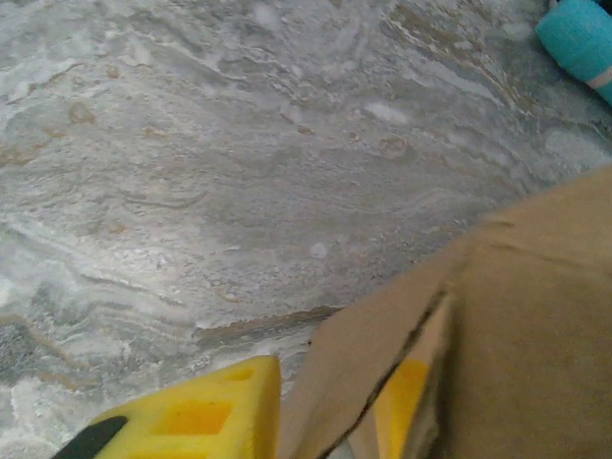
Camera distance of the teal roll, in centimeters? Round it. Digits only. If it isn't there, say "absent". 30
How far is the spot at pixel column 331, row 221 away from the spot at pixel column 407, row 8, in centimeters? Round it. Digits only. 19
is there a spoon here nope
